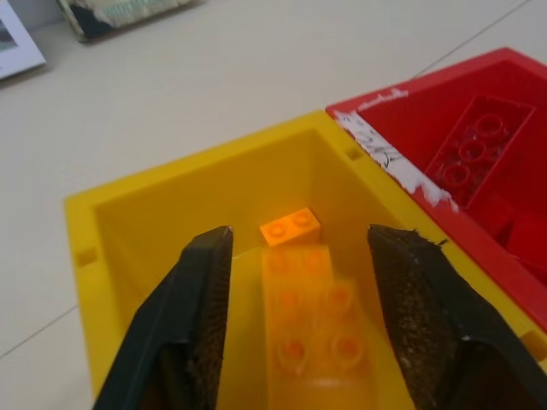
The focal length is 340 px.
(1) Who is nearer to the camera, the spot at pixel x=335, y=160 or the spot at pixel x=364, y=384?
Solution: the spot at pixel x=364, y=384
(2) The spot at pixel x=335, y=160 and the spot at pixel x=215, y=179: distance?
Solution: about 0.051m
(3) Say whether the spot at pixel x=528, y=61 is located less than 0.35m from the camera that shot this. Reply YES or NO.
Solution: YES
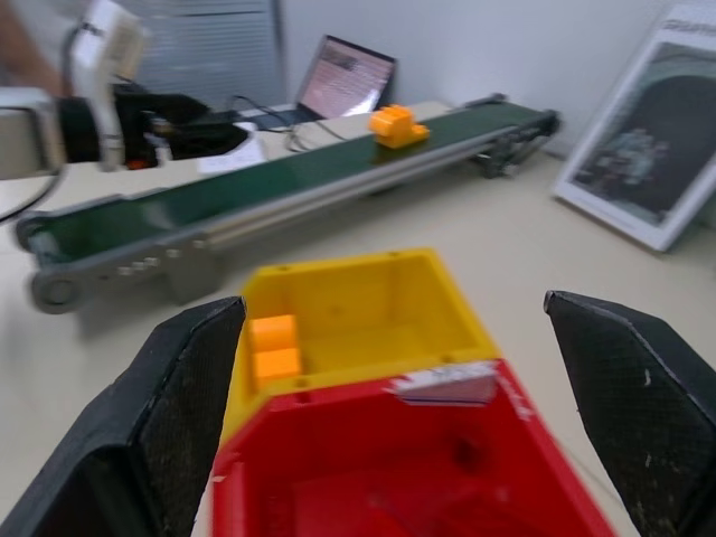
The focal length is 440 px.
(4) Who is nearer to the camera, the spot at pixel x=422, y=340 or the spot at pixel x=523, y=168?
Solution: the spot at pixel x=422, y=340
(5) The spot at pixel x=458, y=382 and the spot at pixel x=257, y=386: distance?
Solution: about 0.130m
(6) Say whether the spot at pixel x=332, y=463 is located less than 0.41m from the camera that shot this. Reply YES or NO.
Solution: YES
